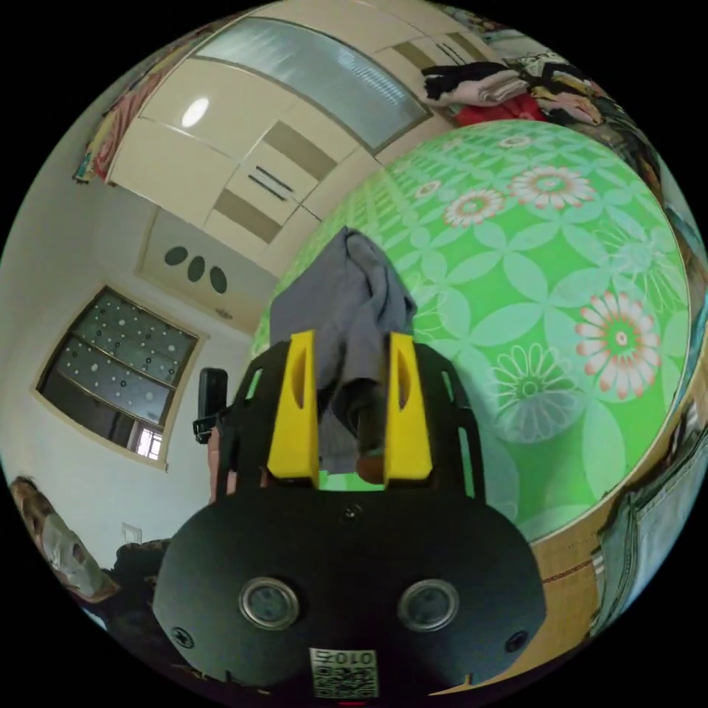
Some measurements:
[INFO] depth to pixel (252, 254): 1.171 m
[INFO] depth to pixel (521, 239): 0.160 m
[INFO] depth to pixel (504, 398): 0.134 m
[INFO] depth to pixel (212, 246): 1.618 m
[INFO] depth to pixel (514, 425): 0.121 m
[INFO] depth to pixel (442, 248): 0.245 m
